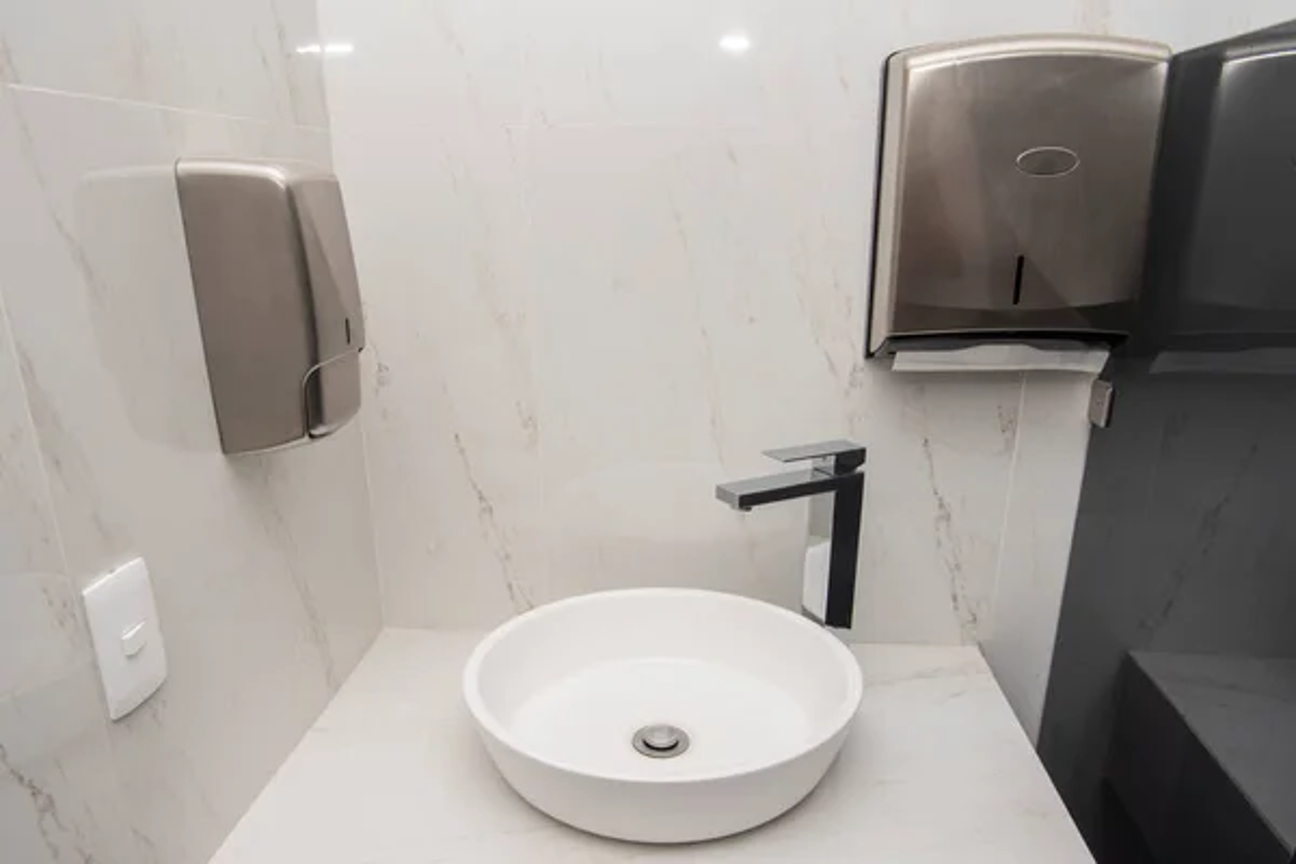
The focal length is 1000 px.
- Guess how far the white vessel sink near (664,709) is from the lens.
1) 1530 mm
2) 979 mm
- 2
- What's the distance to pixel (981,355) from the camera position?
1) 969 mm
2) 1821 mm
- 1
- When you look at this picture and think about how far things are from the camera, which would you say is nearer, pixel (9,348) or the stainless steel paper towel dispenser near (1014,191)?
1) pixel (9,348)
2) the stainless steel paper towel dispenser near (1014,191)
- 1
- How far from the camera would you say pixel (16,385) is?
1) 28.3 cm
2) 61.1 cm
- 2
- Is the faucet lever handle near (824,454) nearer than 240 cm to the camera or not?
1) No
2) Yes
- 2
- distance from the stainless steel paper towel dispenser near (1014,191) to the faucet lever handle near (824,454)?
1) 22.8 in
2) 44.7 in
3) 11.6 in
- 3
